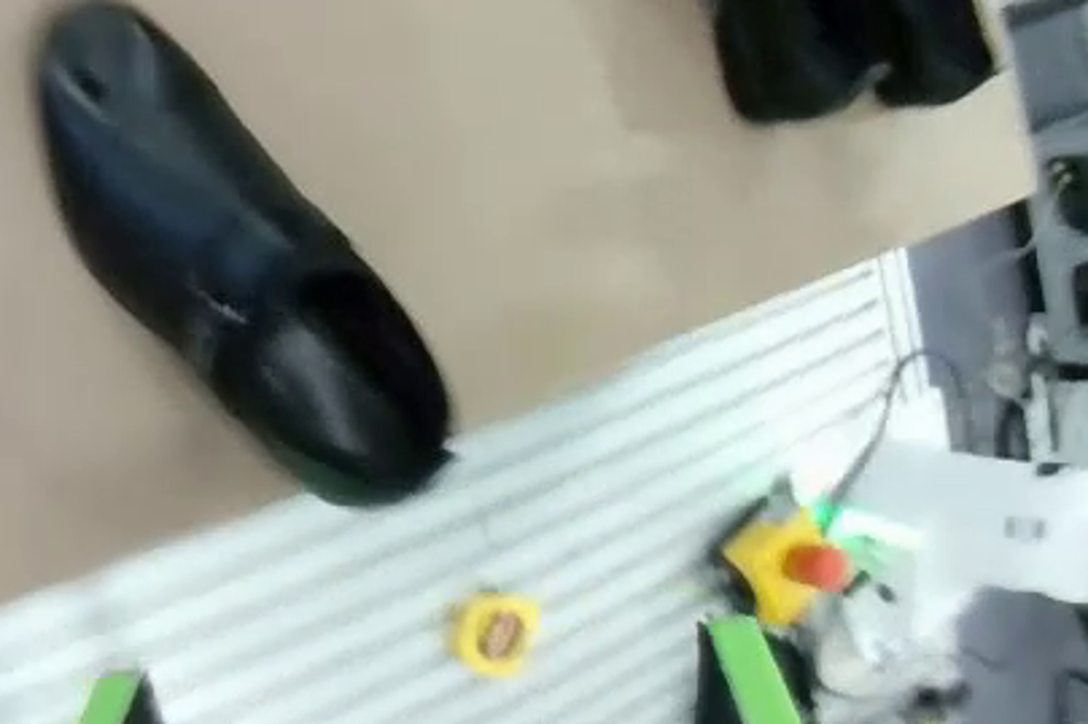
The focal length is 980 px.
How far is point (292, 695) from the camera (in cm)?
63.1
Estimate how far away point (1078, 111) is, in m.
2.365
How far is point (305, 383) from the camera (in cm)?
38.8
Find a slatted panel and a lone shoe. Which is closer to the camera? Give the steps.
Slatted panel: at (359, 674), depth ~ 65.2 cm
Lone shoe: at (238, 297), depth ~ 37.5 cm
Comparison: 37.5 < 65.2
Closer to the camera: lone shoe
